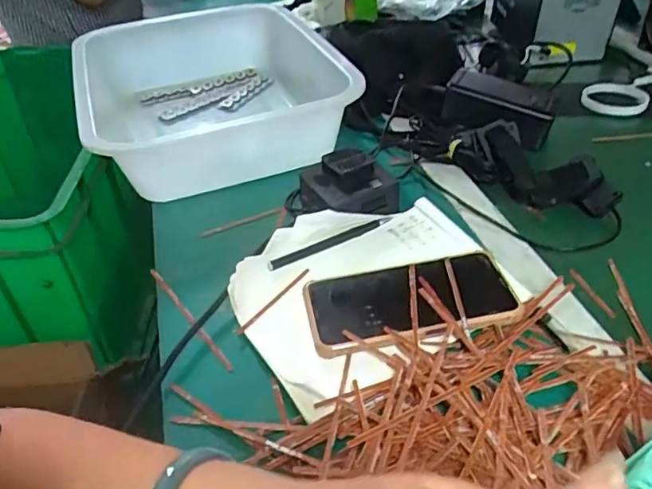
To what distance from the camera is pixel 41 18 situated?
1278 mm

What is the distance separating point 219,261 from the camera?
53.5cm

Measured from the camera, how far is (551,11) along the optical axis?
0.800 metres

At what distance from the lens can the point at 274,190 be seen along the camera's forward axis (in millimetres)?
608

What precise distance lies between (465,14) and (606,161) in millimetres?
480

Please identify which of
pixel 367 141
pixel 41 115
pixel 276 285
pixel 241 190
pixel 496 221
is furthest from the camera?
pixel 41 115

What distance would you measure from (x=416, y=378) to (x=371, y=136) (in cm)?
39.7

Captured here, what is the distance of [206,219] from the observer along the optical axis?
0.582m

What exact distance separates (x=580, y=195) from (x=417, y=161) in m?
0.172

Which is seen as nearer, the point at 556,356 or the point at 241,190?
the point at 556,356

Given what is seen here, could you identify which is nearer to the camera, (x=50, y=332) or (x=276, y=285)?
(x=276, y=285)

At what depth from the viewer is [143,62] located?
0.868 metres

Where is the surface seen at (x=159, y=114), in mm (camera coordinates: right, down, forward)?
(-228, -179, 762)

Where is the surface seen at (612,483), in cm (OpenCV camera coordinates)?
(8.0, 6.7, 15.5)

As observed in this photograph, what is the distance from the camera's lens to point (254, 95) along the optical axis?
800 millimetres

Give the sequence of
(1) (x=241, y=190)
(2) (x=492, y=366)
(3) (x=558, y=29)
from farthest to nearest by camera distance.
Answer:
(3) (x=558, y=29) > (1) (x=241, y=190) > (2) (x=492, y=366)

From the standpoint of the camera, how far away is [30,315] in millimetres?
735

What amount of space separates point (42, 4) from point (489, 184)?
43.04 inches

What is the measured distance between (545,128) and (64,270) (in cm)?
61.4

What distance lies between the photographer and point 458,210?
55.8cm

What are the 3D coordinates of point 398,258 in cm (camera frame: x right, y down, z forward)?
(6.7, 1.3, 50.7)

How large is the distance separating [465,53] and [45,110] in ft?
3.042

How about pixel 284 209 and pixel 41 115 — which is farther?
pixel 41 115
